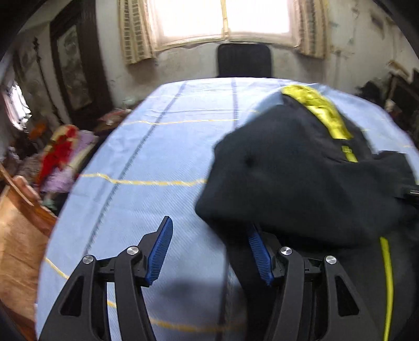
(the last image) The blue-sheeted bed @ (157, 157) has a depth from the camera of 24 cm.
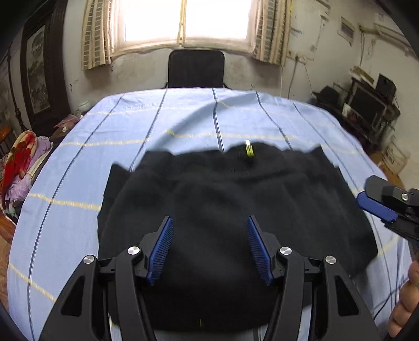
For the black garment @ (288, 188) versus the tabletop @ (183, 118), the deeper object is the tabletop.
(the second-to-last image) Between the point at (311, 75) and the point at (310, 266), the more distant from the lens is the point at (311, 75).
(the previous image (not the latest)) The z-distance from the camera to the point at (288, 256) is 7 cm.
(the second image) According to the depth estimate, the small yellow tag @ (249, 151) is 21 cm from the camera.
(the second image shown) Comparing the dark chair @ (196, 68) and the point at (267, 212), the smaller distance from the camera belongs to the point at (267, 212).
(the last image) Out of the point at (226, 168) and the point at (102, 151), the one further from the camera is the point at (102, 151).
